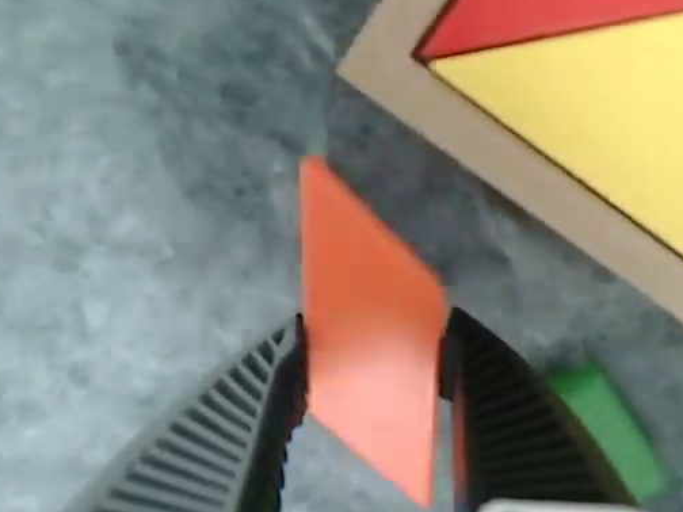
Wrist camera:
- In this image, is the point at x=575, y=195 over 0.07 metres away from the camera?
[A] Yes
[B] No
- A
